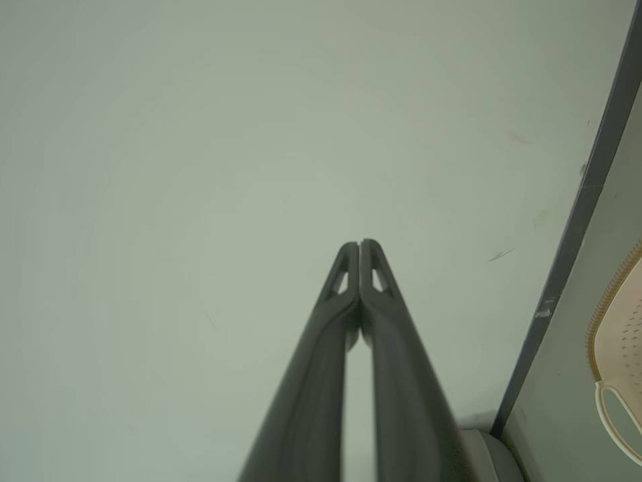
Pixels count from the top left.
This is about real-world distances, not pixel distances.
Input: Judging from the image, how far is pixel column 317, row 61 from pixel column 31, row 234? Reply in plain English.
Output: approx 58.5cm
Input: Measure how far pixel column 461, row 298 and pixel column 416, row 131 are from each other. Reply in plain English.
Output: 42.0cm
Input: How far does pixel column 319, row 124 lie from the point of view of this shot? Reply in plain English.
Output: I'd estimate 50.4cm.
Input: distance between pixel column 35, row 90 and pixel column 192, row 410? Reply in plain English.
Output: About 87.0cm apart.
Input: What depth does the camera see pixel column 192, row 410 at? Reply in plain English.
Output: Looks like 98.3cm.
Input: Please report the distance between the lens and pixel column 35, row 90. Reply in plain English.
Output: The depth is 46.7cm.
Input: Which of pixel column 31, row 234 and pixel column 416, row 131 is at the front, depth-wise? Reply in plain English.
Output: Pixel column 416, row 131 is closer.
